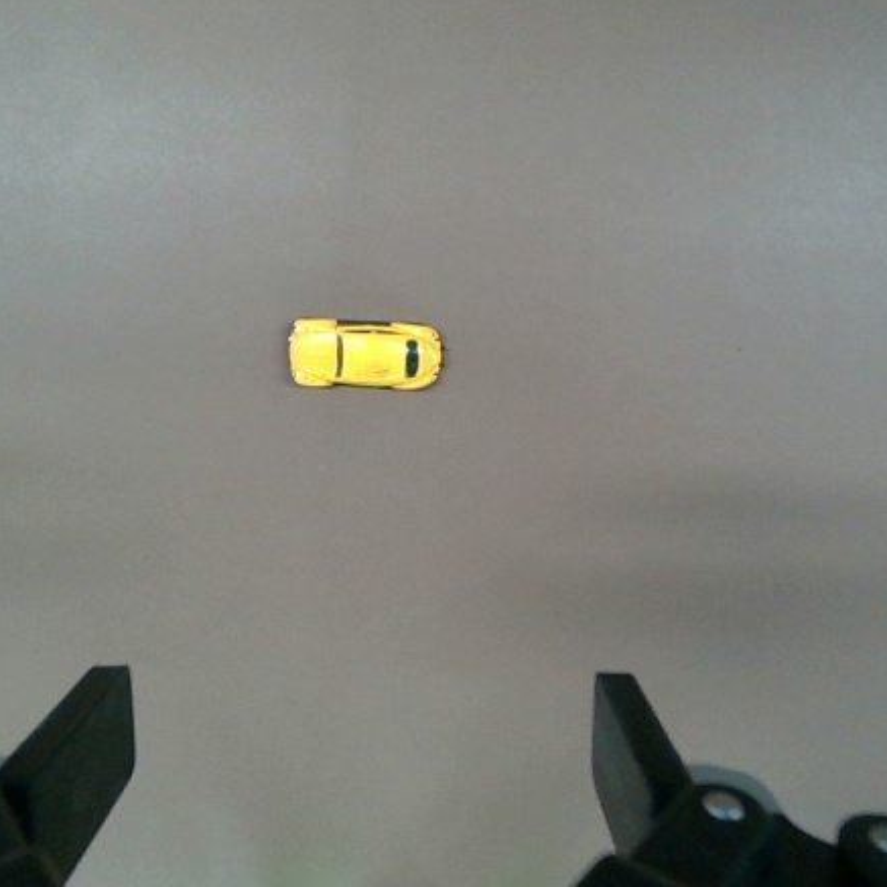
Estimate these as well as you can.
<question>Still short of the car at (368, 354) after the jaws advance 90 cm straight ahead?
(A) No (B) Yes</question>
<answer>(A)</answer>
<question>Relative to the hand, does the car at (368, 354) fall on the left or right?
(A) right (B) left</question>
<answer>(B)</answer>
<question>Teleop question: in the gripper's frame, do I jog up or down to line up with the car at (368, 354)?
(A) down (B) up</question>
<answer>(B)</answer>
